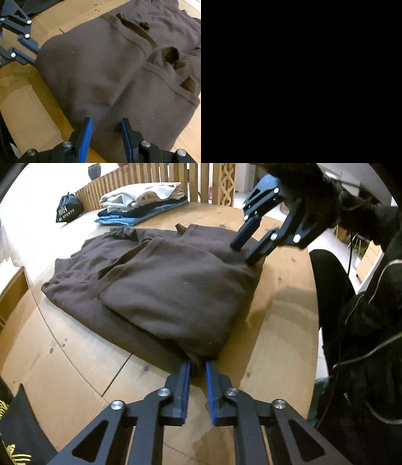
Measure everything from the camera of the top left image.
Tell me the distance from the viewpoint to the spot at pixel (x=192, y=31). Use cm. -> The depth is 23.9 cm.
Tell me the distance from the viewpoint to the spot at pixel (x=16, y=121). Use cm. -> The depth is 17.4 cm.
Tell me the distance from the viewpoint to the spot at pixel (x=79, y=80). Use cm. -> The depth is 14.2 cm.
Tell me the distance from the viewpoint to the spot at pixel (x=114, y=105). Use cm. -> The depth is 13.5 cm.
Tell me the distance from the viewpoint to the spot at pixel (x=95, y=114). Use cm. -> The depth is 13.3 cm.
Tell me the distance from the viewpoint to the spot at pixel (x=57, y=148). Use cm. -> The depth is 6.8 cm.
